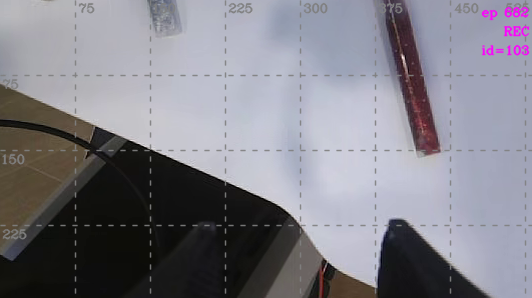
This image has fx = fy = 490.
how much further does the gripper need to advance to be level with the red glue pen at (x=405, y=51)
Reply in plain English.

The red glue pen at (x=405, y=51) is 17.8 cm ahead.

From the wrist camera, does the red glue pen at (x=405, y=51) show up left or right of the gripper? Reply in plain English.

The red glue pen at (x=405, y=51)? right.

